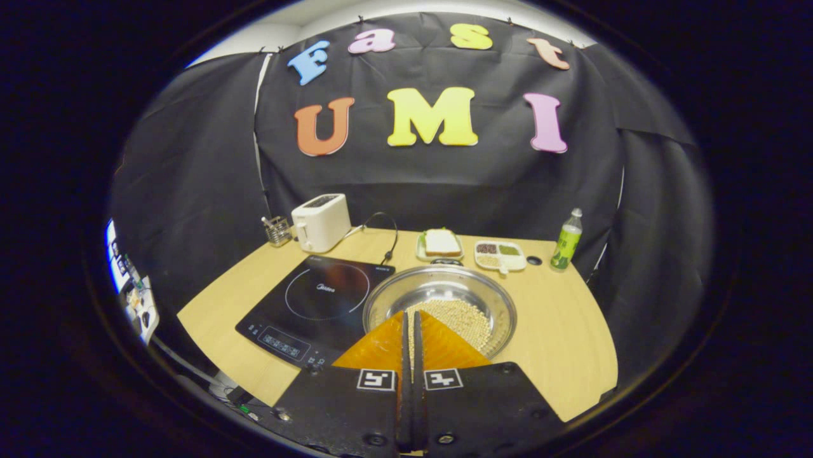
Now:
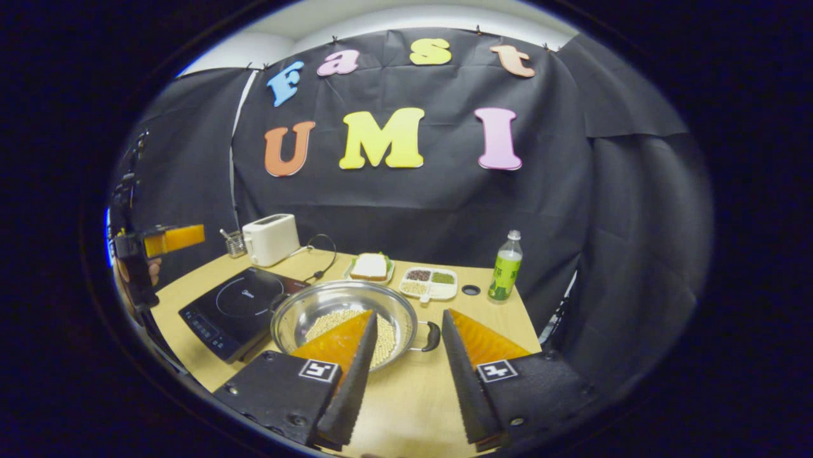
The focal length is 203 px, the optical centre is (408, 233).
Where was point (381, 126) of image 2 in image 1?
[431, 103]
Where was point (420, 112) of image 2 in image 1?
[470, 92]
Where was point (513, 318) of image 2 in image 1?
[575, 285]
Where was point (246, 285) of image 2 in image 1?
[317, 278]
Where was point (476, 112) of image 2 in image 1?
[525, 96]
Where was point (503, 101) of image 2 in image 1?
[546, 89]
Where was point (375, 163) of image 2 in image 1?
[427, 140]
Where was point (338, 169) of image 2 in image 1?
[386, 146]
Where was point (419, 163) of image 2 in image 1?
[474, 141]
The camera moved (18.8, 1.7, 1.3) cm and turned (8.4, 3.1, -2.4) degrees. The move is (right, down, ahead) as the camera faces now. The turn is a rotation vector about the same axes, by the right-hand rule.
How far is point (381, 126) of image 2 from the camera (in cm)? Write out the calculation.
Match in image 1: (431, 103)
Lens distortion: too large to triangulate
Depth by eye ≈ 72.4 cm
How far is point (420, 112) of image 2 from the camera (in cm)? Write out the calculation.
Match in image 1: (470, 92)
Lens distortion: too large to triangulate
Depth by eye ≈ 67.8 cm
